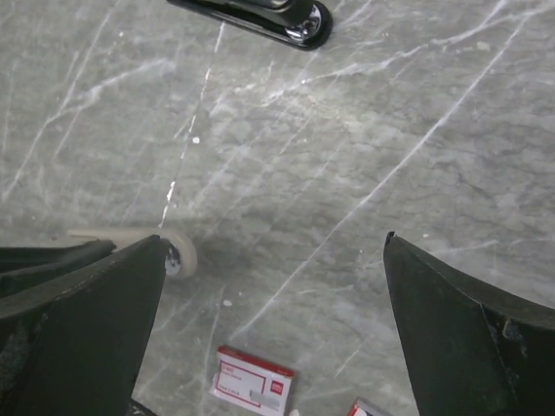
* **width across the small red-and-white box near 254,383:** 0.042 meters
* **the small red-and-white box near 254,383 depth from viewpoint:** 0.311 meters
* **est. length of the small red-and-white box near 254,383:** 0.062 meters
